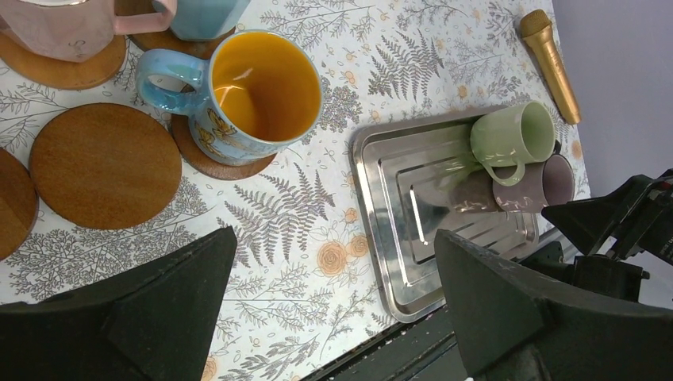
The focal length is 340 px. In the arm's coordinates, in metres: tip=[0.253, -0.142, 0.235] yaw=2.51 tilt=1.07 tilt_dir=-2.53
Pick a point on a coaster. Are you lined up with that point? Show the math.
Coaster: pixel (105, 163)
Where the gripper would land, going straight down: (223, 233)
Offset right in the image ~ -0.102 m
Offset up in the image ~ 0.059 m
Image right, in the arm's axes = (cos(yaw), sin(yaw)) = (cos(2.51), sin(2.51)) = (-0.807, 0.590)
Image up, in the arm's axes = (-sin(yaw), cos(yaw)) = (-0.590, -0.807)
Move = offset right * image right + offset up * image up = -0.102 * (-0.807, 0.590) + 0.059 * (-0.590, -0.807) = (0.048, -0.108) m
Goal = tip + move = (0.253, -0.142) + (0.048, -0.108) = (0.301, -0.250) m
Distance to move = sqrt(0.048**2 + (-0.108)**2) = 0.118 m
Lined up (within 0.02 m)? 0.118 >= 0.02, so no
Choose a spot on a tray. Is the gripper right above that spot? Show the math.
Tray: pixel (412, 154)
Where the gripper would land, going straight down: (223, 233)
Offset right in the image ~ 0.249 m
Offset up in the image ~ 0.108 m
Image right, in the arm's axes = (cos(yaw), sin(yaw)) = (cos(2.51), sin(2.51)) = (-0.807, 0.590)
Image up, in the arm's axes = (-sin(yaw), cos(yaw)) = (-0.590, -0.807)
Move = offset right * image right + offset up * image up = 0.249 * (-0.807, 0.590) + 0.108 * (-0.590, -0.807) = (-0.265, 0.060) m
Goal = tip + move = (0.253, -0.142) + (-0.265, 0.060) = (-0.012, -0.082) m
Distance to move = sqrt((-0.265)**2 + 0.060**2) = 0.272 m
Lined up (within 0.02 m)? 0.272 >= 0.02, so no
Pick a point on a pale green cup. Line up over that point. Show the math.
Pale green cup: pixel (513, 136)
Where the gripper would land, going straight down: (223, 233)
Offset right in the image ~ 0.362 m
Offset up in the image ~ 0.130 m
Image right, in the arm's axes = (cos(yaw), sin(yaw)) = (cos(2.51), sin(2.51)) = (-0.807, 0.590)
Image up, in the arm's axes = (-sin(yaw), cos(yaw)) = (-0.590, -0.807)
Move = offset right * image right + offset up * image up = 0.362 * (-0.807, 0.590) + 0.130 * (-0.590, -0.807) = (-0.369, 0.109) m
Goal = tip + move = (0.253, -0.142) + (-0.369, 0.109) = (-0.116, -0.033) m
Distance to move = sqrt((-0.369)**2 + 0.109**2) = 0.385 m
Already lined up (within 0.02 m)? 0.385 >= 0.02, so no
